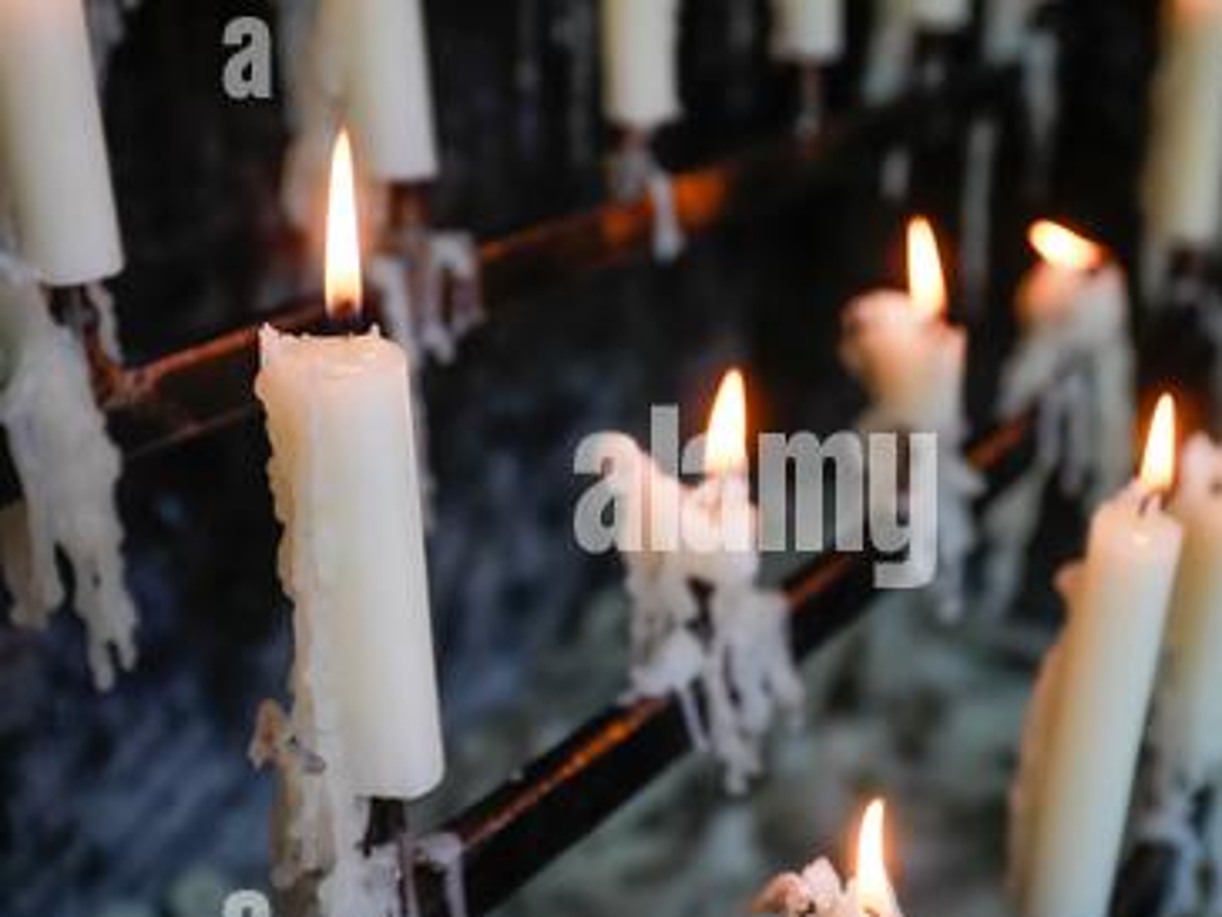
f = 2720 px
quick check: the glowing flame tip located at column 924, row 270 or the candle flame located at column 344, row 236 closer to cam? The candle flame
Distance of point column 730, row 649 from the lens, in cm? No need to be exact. 57 cm
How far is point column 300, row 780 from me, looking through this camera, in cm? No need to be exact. 47 cm
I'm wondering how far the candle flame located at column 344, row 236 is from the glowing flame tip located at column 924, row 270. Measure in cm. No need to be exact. 19 cm
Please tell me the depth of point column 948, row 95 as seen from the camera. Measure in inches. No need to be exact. 32 in
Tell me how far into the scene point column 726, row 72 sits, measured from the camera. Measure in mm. 817 mm
